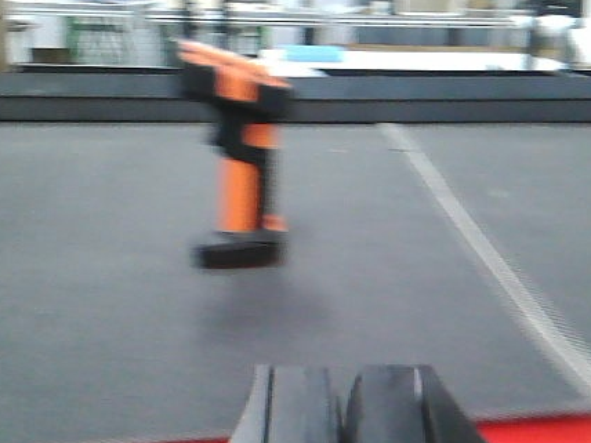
Prompt: What's the distance to the spot at (x=87, y=149) from the camera position?
Response: 1094 mm or so.

Prompt: Less than 300 mm from the camera: is that where the spot at (x=590, y=286) is? Answer yes or no.
Response: No

Prompt: For this image, determine the depth of the spot at (x=173, y=312).
Response: Somewhere near 503 mm.

Prompt: What's the camera-distance offset of the spot at (x=438, y=120) beyond the spot at (x=481, y=394)?
Response: 951 mm behind.

Prompt: between the spot at (x=187, y=217) and the spot at (x=380, y=184) which is further from camera
Response: Looks like the spot at (x=380, y=184).

